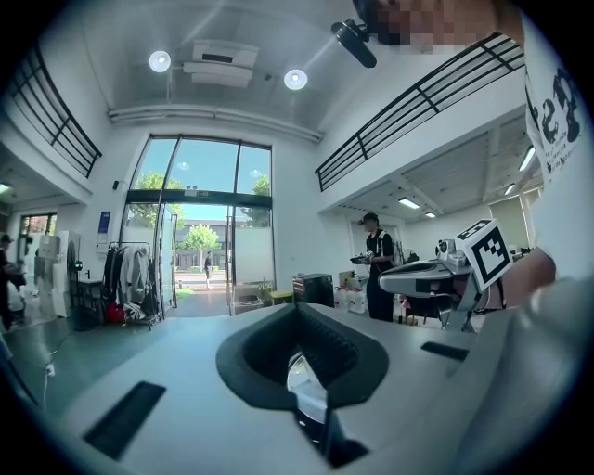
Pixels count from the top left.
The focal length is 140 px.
### Between the spot at pixel 259,145 and the spot at pixel 188,243, what's closest to the camera?
1) the spot at pixel 188,243
2) the spot at pixel 259,145
1) the spot at pixel 188,243

### For this image, determine the depth of the spot at pixel 175,308.
1) 2.85 m
2) 5.59 m
1) 2.85 m

### How far off is the spot at pixel 173,294 from the spot at pixel 259,145?
1) 5.36 m
2) 3.76 m
1) 5.36 m

